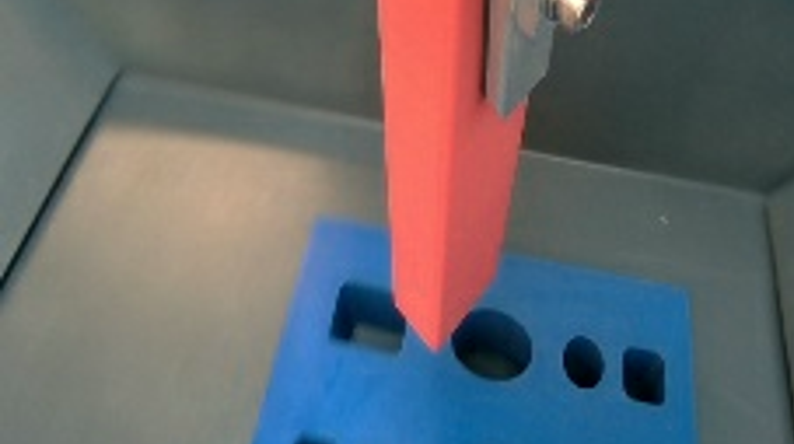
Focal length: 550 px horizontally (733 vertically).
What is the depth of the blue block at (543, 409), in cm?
29.3
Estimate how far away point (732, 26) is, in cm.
34.2
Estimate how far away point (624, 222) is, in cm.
39.6
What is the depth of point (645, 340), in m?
0.30
